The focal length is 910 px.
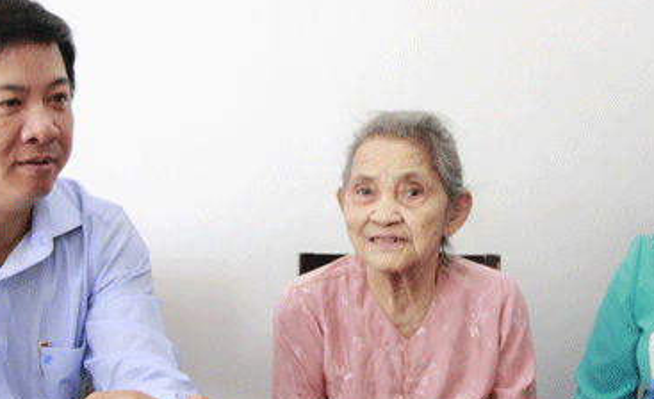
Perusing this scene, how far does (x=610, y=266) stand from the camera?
7.34 feet

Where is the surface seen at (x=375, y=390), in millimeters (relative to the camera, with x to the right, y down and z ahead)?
(92, 368, 1751)

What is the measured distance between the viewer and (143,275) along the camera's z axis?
5.40 ft

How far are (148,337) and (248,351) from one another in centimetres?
66

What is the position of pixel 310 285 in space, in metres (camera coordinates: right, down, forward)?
(-0.03, 0.17, 1.79)

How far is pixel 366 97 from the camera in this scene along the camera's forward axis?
2127 millimetres

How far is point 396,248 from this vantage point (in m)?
1.72

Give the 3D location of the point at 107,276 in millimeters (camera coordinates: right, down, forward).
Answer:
(-382, 135, 1599)

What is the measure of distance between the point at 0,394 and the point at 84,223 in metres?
0.32

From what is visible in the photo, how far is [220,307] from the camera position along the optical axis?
214 cm

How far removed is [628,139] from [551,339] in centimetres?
52

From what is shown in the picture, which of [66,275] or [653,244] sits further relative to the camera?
[653,244]

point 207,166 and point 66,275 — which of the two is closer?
point 66,275

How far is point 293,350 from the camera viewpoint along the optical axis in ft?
5.72

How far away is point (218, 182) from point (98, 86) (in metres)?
0.34

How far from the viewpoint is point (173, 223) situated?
2110mm

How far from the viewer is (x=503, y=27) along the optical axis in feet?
7.06

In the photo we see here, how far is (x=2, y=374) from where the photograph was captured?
1512mm

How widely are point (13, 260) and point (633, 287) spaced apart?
1239 mm
